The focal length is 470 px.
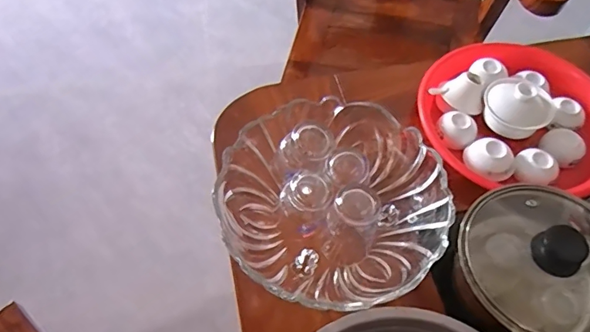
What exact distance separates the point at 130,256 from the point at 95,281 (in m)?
0.106

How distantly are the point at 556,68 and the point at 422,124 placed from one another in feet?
0.698

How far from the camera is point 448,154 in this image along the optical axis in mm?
612

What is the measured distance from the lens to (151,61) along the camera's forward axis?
5.442 ft

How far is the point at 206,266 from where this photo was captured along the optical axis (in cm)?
126.4

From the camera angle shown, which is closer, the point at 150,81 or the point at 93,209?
the point at 93,209

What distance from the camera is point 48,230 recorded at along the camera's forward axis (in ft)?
4.296

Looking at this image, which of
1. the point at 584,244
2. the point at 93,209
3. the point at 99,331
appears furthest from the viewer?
the point at 93,209

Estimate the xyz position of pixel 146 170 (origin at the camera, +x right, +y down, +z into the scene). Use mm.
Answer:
(-450, 15, 1433)

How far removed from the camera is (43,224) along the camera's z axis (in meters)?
1.316

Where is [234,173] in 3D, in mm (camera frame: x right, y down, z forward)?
(-64, 8, 498)

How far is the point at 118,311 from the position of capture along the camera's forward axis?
120.5 cm

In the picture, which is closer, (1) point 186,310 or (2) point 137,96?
(1) point 186,310

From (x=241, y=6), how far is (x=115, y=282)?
3.826ft

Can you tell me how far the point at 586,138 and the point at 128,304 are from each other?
108.2 cm

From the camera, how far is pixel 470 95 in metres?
0.633

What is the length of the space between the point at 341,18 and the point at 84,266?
95.4cm

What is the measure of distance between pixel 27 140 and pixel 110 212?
37.5 centimetres

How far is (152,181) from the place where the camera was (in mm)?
1413

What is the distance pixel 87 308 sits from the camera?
121.0 centimetres

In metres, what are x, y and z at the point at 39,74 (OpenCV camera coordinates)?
(-0.862, -0.308, 1.593)

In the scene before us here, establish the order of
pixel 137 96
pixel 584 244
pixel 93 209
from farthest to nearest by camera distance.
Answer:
pixel 137 96 > pixel 93 209 > pixel 584 244
